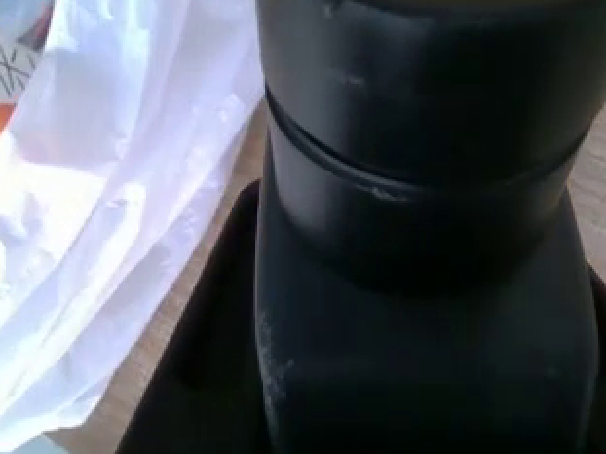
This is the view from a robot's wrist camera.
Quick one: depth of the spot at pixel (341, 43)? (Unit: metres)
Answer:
Approx. 0.050 m.
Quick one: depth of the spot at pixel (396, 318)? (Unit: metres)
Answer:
Approx. 0.070 m.
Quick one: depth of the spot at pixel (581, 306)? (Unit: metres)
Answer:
Approx. 0.071 m.
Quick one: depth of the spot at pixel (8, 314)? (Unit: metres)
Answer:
Approx. 0.198 m.
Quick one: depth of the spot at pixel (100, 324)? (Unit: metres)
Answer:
Approx. 0.271 m.
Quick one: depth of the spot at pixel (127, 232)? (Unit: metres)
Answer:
Approx. 0.243 m.
